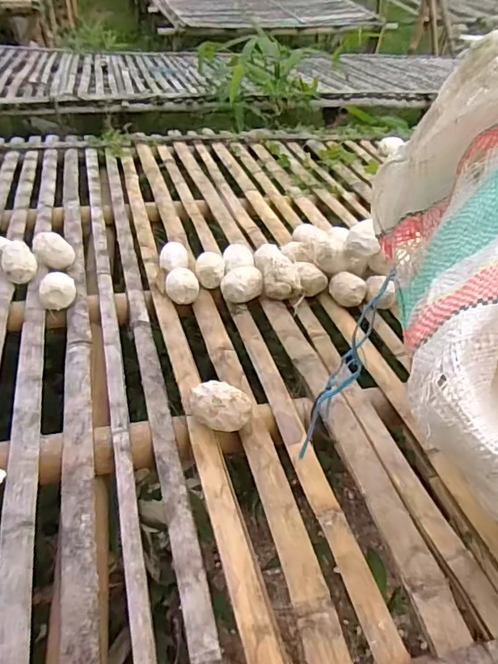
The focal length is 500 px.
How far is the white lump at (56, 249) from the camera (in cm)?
105.8
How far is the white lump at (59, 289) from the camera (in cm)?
96.1
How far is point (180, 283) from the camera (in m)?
0.959
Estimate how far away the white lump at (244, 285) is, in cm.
99.5
